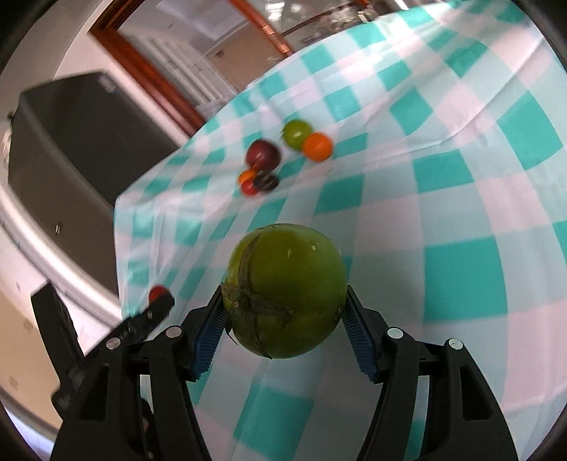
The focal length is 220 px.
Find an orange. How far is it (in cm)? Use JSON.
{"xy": [318, 146], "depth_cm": 28.9}
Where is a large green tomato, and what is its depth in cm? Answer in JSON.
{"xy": [284, 287], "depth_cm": 9.1}
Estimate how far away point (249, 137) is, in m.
0.460
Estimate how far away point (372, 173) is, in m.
0.215
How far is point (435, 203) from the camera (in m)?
0.142
